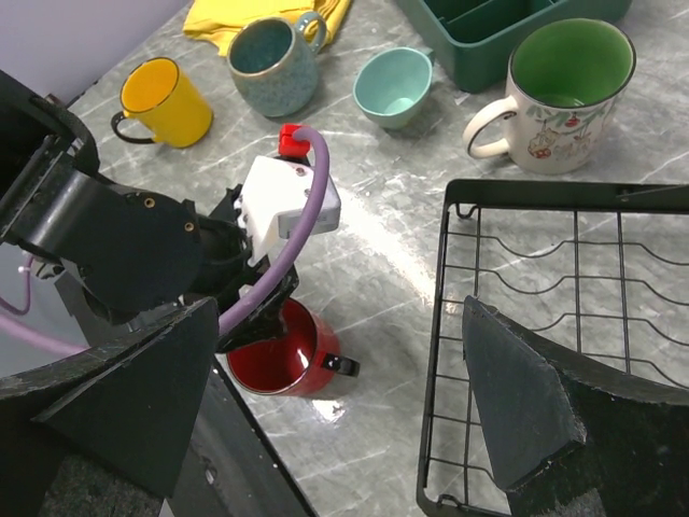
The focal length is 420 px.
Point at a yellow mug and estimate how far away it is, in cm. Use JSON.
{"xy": [162, 102], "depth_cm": 51.9}
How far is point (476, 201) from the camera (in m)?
0.426
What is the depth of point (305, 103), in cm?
55.5
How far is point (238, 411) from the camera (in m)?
0.446
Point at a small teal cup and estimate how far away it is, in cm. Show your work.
Location: (393, 86)
Opposite edges: (378, 125), (407, 46)
Apparent size = √((407 − 378)² + (125 − 46)²) = 84 px
Physical size ≈ 9.7 cm
Depth = focal length × physical size ÷ apparent size = 420 × 9.7 ÷ 84 = 48.5 cm
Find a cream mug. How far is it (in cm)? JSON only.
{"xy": [565, 97], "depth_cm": 44.9}
